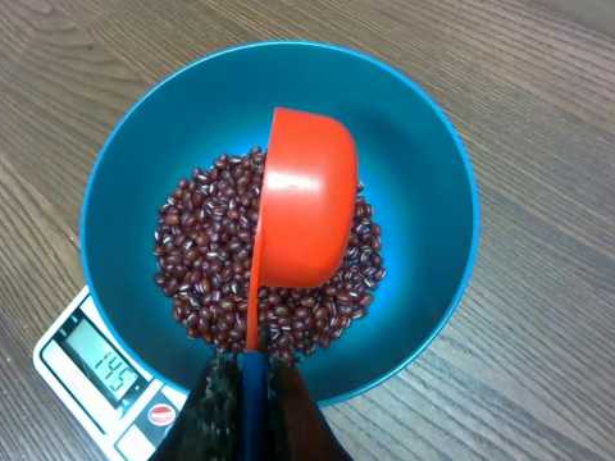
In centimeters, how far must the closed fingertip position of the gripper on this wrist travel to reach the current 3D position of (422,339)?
8.0

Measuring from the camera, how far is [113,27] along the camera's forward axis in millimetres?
350

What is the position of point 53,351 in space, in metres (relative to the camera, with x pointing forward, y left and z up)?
(0.238, 0.155, -0.074)

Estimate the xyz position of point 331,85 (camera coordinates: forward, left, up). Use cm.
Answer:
(21.6, -1.2, 7.5)

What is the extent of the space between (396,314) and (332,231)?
8.3cm

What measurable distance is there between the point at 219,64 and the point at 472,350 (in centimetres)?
21.3

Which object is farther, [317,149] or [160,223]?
[160,223]

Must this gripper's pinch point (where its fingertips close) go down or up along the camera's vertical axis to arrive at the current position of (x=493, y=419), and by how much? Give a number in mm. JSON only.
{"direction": "down", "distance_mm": 70}

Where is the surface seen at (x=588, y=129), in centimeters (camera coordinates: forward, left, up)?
(30.5, -19.2, 6.9)

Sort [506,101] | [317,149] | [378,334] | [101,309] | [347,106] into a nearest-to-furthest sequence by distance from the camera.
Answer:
[317,149]
[101,309]
[378,334]
[347,106]
[506,101]

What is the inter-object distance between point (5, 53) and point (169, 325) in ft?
1.06

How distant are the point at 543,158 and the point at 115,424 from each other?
0.32m

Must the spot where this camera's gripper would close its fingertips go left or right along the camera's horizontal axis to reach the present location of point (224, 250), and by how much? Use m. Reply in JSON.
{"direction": "left", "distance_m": 0.033}

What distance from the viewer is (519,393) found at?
0.808ft

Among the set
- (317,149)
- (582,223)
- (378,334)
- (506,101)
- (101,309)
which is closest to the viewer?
(317,149)

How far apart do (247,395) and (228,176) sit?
178 millimetres

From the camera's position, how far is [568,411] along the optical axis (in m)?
0.24

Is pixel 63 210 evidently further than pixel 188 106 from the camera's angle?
Yes

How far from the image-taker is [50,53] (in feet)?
1.12

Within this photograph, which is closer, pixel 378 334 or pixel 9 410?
pixel 378 334

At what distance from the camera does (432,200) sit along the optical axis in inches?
7.86

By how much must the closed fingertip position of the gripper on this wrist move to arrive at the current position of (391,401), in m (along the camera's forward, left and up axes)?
(0.150, -0.058, -0.064)

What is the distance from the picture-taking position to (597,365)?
0.826ft

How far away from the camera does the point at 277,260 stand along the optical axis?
0.458ft

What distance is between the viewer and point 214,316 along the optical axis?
0.679 ft

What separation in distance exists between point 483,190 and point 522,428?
144 millimetres

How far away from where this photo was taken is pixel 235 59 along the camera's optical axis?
0.20m
